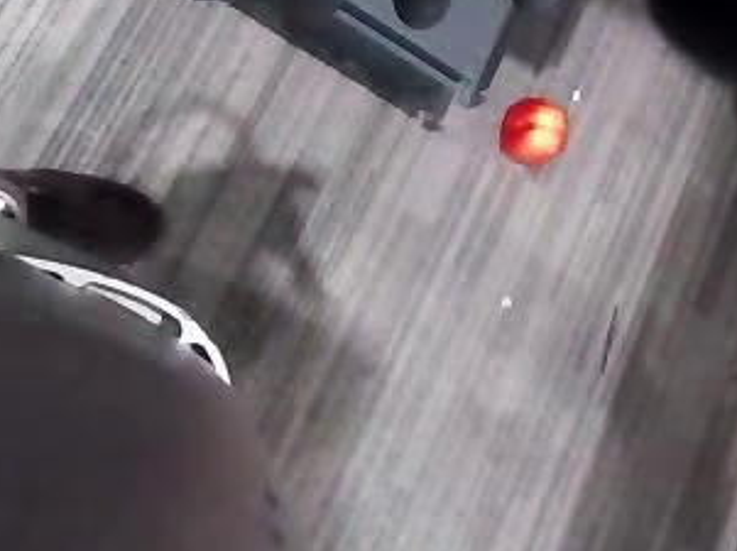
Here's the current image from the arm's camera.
Depth reading at pixel 463,444? I need it in millimetres. Roughly is fine. Don't use digits.
Answer:
Six hundred seventy-one millimetres
Tell me the distance from the viewpoint to pixel 566,233. I need it in millimetres. Roughly is fine. Don't use digits.
Answer:
Six hundred eighty-six millimetres
For this image, is pixel 532,464 less than 2000 millimetres away from the camera? Yes or no?
Answer:
Yes
Please report the distance between the lens and pixel 295,155. I need it in millimetres. Roughly is fine. Don't use digits.
Answer:
Six hundred two millimetres
Check whether the distance from the camera to pixel 397,194 is below 300 millimetres. Yes or no?
Answer:
No
Determine whether pixel 618,238 is positioned at a distance of less than 2000 millimetres from the camera. Yes or no?
Answer:
Yes
Distance of pixel 397,194 relative to pixel 295,155? I need it in millimetres. Roughly is fine. Don't use digits.
Answer:
Ninety-five millimetres
Estimate how far from the lens pixel 273,84 is. I need it in millimetres. Roughly is fine. Don't use digits.
Answer:
Five hundred ninety-two millimetres
